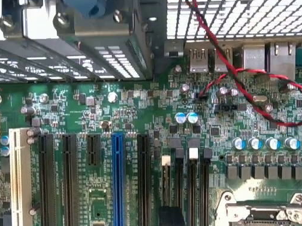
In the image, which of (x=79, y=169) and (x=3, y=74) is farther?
(x=79, y=169)

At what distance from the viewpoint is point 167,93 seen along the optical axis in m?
0.19

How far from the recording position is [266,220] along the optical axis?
0.18 m

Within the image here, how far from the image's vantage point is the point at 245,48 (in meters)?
0.16

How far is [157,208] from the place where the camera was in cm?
19.2

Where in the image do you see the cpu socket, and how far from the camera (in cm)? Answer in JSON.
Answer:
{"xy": [265, 224], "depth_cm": 18.5}

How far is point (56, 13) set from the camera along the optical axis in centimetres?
8.6

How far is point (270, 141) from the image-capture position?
0.18m

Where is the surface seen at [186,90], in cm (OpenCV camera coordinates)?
(2.7, -1.7, 18.0)

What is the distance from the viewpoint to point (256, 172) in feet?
0.59

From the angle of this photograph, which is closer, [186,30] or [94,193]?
[186,30]

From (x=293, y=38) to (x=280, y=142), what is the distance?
8.0 cm

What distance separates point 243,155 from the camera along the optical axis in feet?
0.62

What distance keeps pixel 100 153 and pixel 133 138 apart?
0.098 feet

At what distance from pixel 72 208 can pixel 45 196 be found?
0.077ft

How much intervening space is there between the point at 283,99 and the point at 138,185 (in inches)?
5.31

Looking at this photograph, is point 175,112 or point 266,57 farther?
point 175,112

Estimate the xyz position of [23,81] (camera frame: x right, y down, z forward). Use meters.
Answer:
(-0.106, -0.026, 0.195)

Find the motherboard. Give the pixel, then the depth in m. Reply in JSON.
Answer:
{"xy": [140, 128], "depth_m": 0.195}
